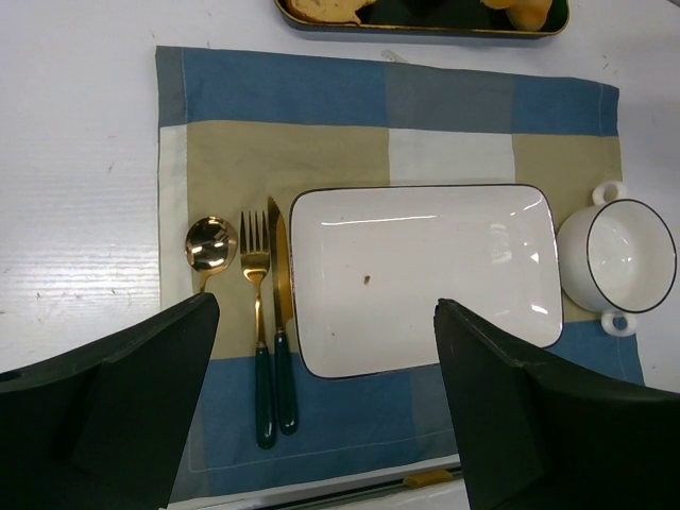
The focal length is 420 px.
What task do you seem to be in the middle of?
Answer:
Setting or tidying a table
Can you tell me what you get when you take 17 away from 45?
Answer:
Taking 17 away from 45 leaves 28.
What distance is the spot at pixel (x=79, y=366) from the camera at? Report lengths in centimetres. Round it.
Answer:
8
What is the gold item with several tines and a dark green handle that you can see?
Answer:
It is a fork.
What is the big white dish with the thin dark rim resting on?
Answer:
It is resting on a checked cloth placemat in blue, beige and white.
